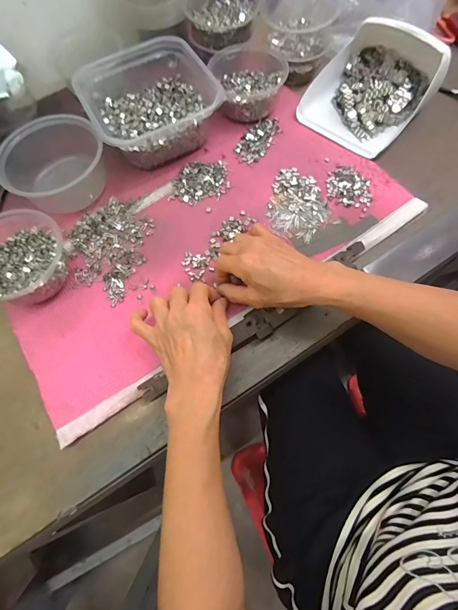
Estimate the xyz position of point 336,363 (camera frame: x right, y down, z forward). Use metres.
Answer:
(0.191, 0.104, 0.596)

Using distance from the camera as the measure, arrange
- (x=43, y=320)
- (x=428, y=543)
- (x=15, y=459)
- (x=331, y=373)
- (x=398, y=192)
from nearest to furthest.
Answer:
(x=428, y=543) → (x=15, y=459) → (x=43, y=320) → (x=398, y=192) → (x=331, y=373)

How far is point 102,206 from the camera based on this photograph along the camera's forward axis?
0.465 m

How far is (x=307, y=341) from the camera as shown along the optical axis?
1.297 ft

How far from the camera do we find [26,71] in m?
0.509

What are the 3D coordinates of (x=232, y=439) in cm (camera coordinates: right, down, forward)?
(1.1, 42.1, 104.3)

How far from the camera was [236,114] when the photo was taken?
1.633ft

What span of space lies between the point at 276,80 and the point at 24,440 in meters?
0.571

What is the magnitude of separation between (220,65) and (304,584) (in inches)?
28.87

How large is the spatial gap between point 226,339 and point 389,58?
1.633 ft

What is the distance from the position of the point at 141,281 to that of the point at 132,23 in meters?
0.423

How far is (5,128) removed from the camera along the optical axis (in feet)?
1.688

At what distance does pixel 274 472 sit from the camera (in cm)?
49.9

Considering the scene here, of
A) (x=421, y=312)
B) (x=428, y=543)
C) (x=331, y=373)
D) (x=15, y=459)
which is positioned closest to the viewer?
(x=428, y=543)

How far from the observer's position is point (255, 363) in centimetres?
39.1

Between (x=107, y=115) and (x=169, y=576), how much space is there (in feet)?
1.837

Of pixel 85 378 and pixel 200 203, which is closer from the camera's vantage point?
pixel 85 378

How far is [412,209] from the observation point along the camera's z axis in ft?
1.440

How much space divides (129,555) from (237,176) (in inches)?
36.84

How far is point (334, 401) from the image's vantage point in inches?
22.41

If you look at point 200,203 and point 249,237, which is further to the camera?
point 200,203

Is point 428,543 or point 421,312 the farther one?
point 421,312

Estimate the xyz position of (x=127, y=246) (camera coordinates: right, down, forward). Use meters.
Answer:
(-0.133, -0.077, 0.441)
